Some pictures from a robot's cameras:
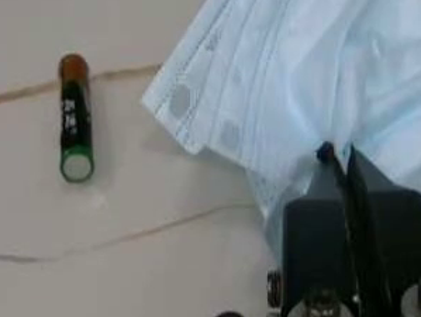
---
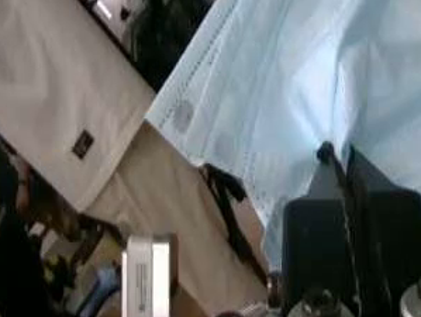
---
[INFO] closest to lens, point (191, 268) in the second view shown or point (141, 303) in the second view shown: point (141, 303) in the second view shown
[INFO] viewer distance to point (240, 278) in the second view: 121.7 cm
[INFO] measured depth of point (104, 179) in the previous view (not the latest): 14.2 cm
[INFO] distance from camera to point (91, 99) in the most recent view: 111.8 cm
